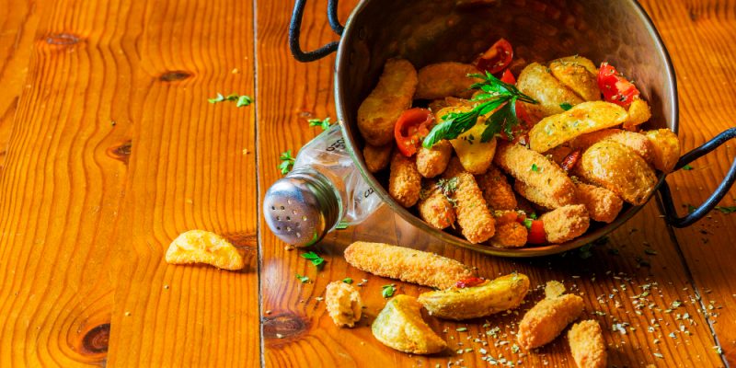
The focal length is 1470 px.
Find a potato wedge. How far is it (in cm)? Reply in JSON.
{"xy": [477, 298], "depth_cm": 86.6}
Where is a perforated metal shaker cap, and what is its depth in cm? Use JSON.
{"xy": [301, 207], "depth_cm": 89.8}
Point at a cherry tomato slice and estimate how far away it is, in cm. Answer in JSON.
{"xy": [412, 130], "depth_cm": 90.9}
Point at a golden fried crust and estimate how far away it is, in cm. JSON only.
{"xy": [407, 264], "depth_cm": 90.0}
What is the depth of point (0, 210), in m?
0.97
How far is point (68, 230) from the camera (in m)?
0.95
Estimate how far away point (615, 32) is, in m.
0.94
